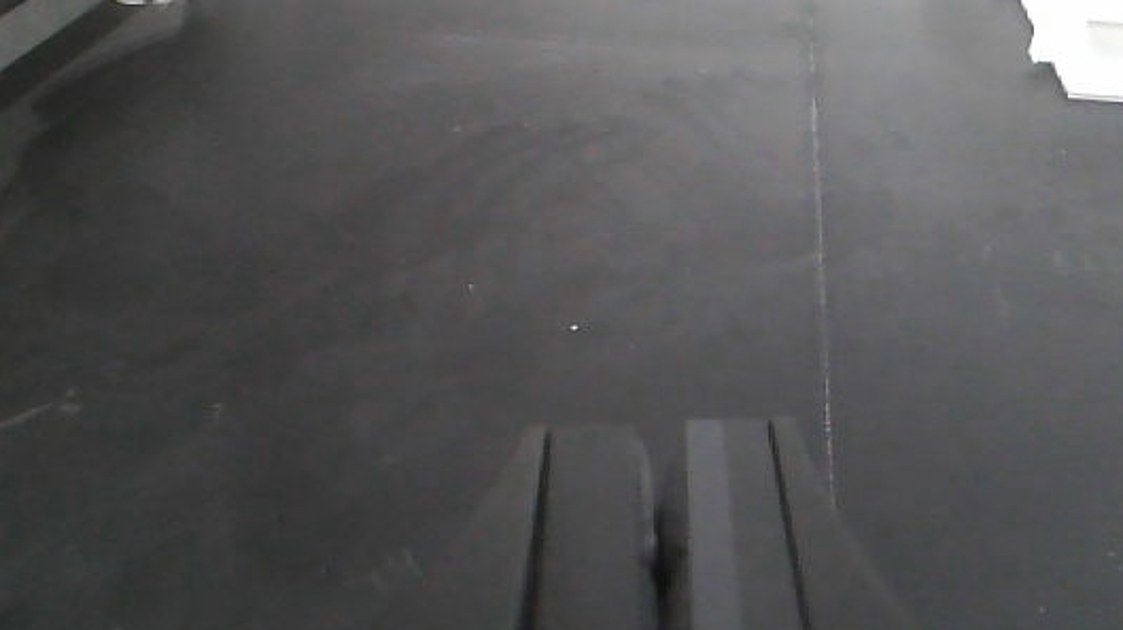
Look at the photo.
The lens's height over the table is 238 mm.
